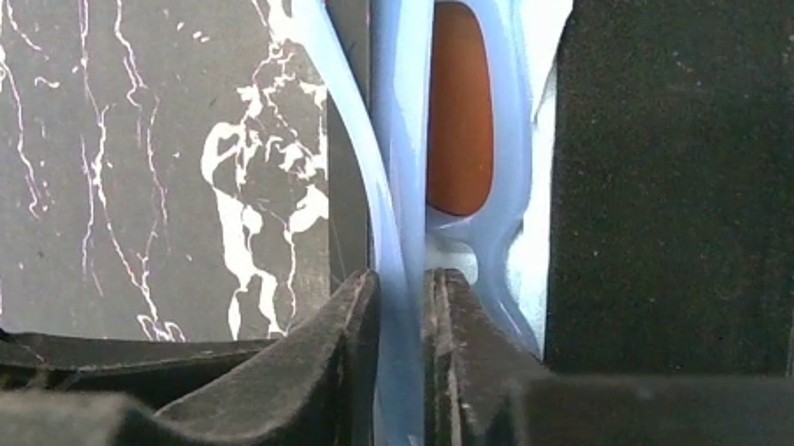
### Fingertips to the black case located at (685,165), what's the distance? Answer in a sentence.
The black case located at (685,165) is located 6.6 centimetres from the end effector's fingertips.

